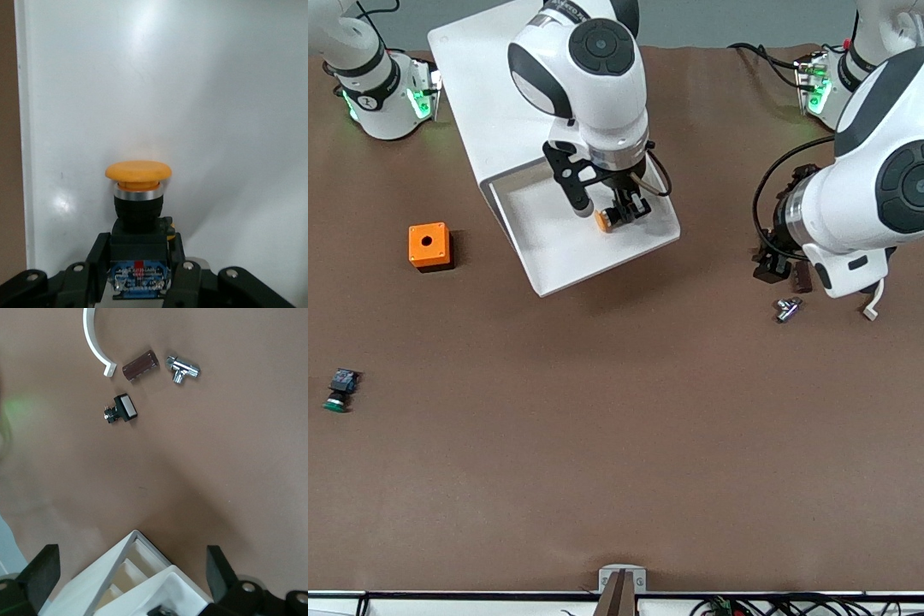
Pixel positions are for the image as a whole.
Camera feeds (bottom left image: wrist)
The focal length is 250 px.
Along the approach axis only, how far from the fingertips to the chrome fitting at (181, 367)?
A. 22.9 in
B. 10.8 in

B.

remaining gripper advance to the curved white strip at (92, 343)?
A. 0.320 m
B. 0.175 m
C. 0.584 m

A.

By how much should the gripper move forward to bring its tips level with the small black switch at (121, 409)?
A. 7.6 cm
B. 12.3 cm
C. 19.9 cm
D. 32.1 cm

D.

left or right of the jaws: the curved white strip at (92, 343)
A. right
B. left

B.

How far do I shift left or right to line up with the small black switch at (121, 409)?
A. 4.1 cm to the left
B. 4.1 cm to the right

A.

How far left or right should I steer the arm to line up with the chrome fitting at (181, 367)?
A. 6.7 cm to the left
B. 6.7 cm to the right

B.

